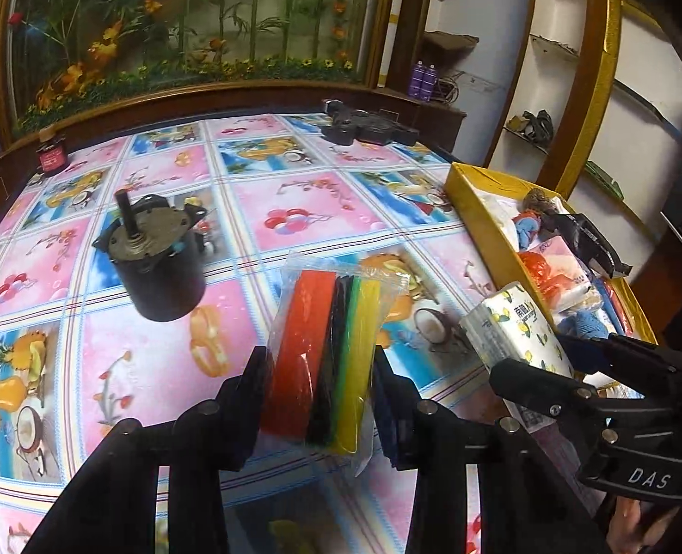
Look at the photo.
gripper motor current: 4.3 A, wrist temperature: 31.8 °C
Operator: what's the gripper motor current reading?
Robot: the gripper motor current is 4.3 A.
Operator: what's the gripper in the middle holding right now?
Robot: a clear packet of colorful strips
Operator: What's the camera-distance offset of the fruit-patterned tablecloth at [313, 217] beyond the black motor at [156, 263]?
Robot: 13.8 centimetres.
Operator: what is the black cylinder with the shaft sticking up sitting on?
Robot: the patterned tablecloth
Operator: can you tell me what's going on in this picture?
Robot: black grippers are working over a table with a colorful fruit-patterned cover, with a dark cylindrical object on the left and a yellow box full of odds and ends on the right.
